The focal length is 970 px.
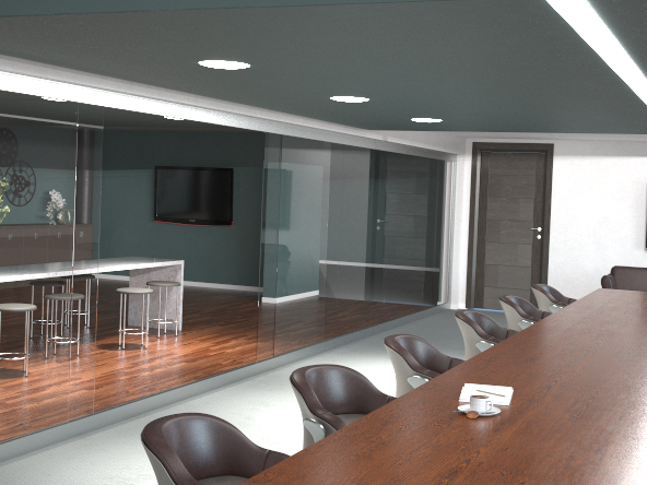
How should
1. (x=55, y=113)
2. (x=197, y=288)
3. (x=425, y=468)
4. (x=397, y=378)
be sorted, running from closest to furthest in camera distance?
(x=425, y=468) → (x=397, y=378) → (x=55, y=113) → (x=197, y=288)

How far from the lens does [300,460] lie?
265 centimetres

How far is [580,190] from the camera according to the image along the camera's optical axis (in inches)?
463

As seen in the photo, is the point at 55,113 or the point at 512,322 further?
the point at 512,322

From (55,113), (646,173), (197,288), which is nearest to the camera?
(55,113)

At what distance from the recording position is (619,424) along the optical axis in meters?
3.20

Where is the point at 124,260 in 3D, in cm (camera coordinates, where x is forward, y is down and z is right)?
(937, 17, -191)

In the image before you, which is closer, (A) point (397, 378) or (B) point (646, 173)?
(A) point (397, 378)

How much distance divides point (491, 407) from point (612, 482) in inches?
29.5

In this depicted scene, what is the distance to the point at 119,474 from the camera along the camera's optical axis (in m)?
4.86

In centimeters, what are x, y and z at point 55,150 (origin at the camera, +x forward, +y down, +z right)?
(526, -50, -144)

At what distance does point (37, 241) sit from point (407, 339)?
79.9 inches

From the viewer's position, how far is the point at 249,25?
352 centimetres

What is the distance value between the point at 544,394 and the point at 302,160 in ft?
15.6

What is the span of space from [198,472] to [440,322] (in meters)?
8.28

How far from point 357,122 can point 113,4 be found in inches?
194

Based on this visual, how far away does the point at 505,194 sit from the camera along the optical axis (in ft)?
40.0

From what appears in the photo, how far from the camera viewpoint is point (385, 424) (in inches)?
122

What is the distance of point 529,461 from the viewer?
8.90 ft

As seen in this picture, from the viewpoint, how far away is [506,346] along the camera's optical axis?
479 centimetres

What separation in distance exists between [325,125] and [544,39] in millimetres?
4808

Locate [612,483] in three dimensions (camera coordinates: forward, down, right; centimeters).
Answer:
(253, 63, 76)

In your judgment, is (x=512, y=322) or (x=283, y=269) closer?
(x=512, y=322)
